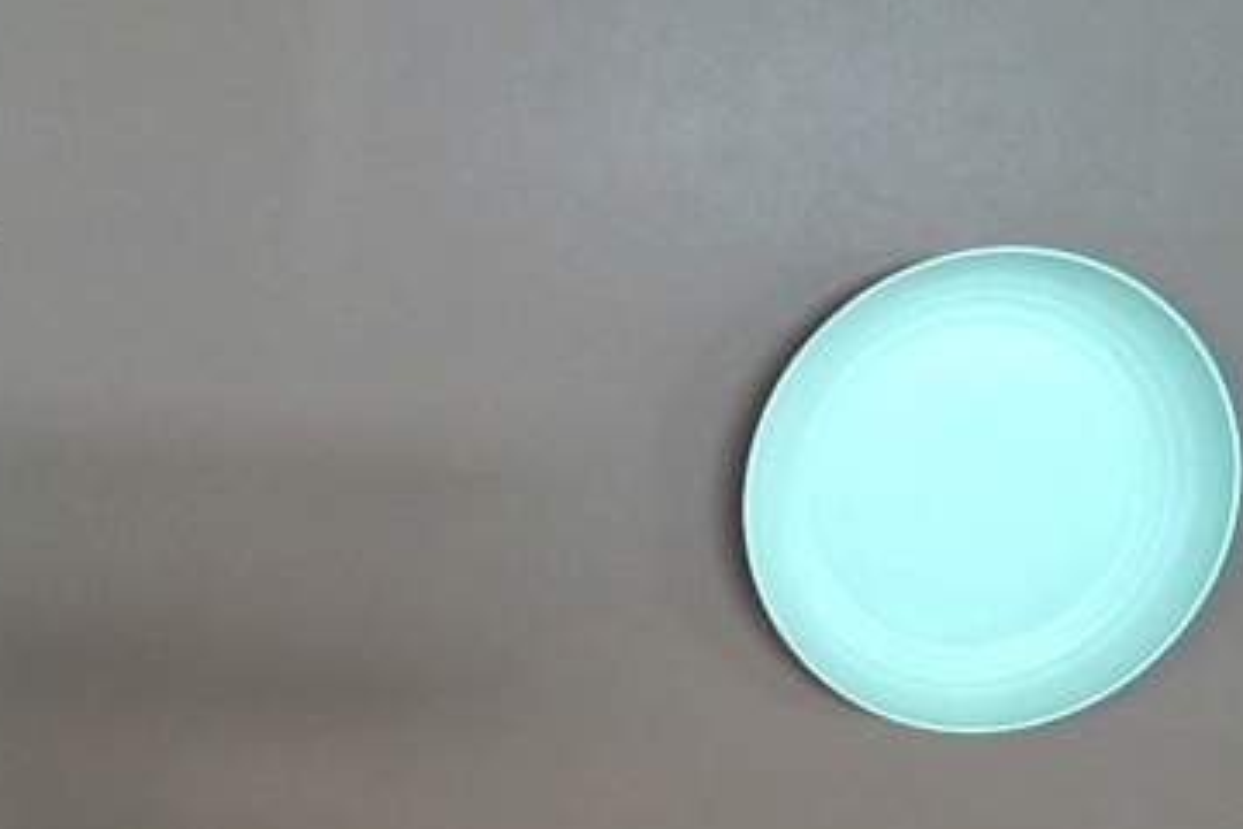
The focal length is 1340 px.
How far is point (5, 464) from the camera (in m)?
0.650
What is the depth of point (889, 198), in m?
0.597
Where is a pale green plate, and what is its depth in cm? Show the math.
Position in the image: (996, 468)
Edge pixels: (747, 490), (1237, 490)
Size in pixels = 1237 - 747 = 490 px
Actual size ~ 22.3 cm
Depth = focal length * actual size / size in pixels = 1340 * 22.3 / 490 = 61.0 cm
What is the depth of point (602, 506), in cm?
64.0
